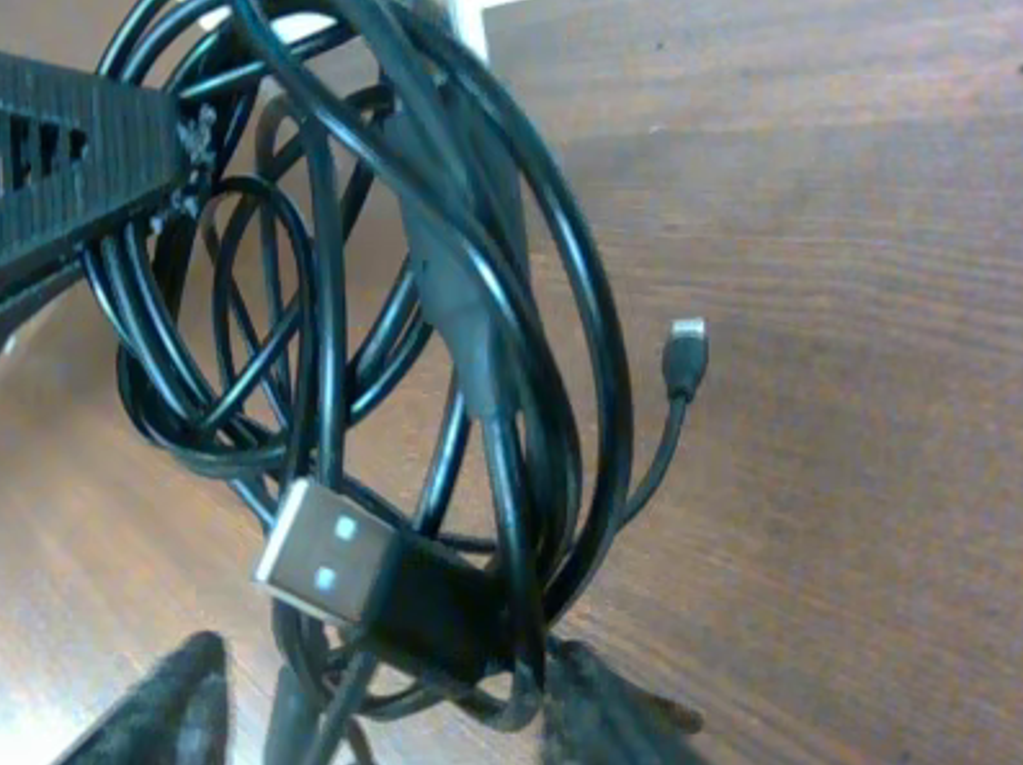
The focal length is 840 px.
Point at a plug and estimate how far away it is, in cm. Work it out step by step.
Position in the image: (369, 578)
Endpoints: (273, 530), (508, 654)
Size in pixels = √((508 - 273)² + (654 - 530)²) = 266 px
Physical size ≈ 3.6 cm
Depth = focal length · physical size / size in pixels = 840 · 3.6 / 266 = 11.4 cm
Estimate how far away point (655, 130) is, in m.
0.438
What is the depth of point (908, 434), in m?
0.266
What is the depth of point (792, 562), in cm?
26.6
